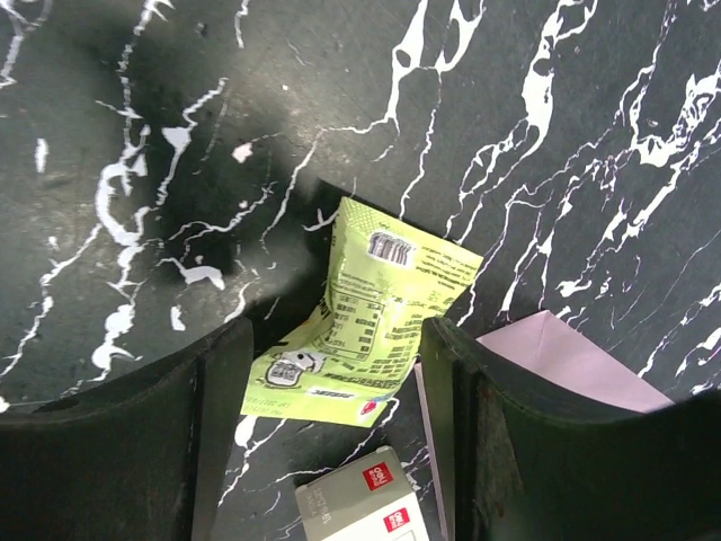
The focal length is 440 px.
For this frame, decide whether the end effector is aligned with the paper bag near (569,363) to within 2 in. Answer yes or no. no
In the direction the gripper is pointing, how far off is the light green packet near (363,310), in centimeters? about 1.6 cm
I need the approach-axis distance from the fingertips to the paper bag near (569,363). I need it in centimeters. about 1.3 cm
